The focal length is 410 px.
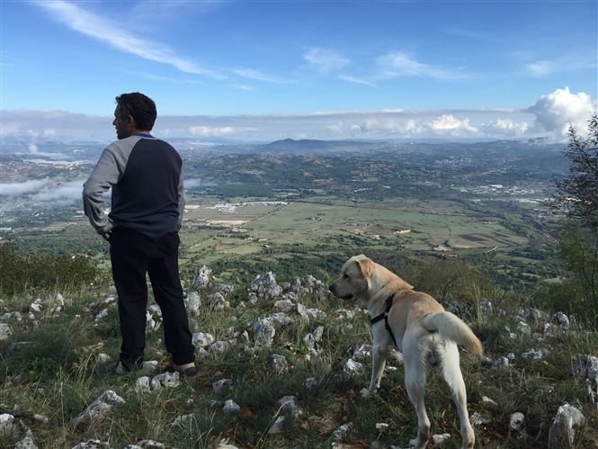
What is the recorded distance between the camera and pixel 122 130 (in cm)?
411

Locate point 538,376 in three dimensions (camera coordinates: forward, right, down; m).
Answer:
(3.87, 2.28, 1.45)

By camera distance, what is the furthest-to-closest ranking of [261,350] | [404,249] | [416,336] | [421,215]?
1. [421,215]
2. [404,249]
3. [261,350]
4. [416,336]

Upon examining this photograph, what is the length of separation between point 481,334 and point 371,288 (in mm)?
2038

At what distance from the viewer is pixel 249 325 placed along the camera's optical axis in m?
5.59

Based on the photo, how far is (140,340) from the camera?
14.0ft

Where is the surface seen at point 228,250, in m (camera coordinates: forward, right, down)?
(45.34, -7.82, 2.91)

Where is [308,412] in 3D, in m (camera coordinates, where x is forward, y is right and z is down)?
(3.48, 0.08, 1.61)

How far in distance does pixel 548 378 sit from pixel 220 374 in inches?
128

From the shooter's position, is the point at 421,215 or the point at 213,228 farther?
the point at 421,215

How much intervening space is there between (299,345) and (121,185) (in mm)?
2716

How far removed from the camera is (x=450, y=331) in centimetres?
296

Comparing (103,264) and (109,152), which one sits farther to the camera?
(103,264)

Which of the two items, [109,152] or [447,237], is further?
[447,237]

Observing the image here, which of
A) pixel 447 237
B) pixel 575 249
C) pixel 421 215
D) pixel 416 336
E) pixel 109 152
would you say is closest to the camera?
pixel 416 336

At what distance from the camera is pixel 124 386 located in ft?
12.6

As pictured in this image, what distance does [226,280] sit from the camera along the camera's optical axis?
9.09 m

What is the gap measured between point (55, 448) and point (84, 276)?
7.52 meters

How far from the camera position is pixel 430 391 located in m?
3.63

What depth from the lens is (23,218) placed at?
77.2 m

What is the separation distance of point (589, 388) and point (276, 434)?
104 inches

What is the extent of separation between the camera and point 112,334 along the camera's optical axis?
213 inches

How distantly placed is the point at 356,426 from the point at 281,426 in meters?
0.61
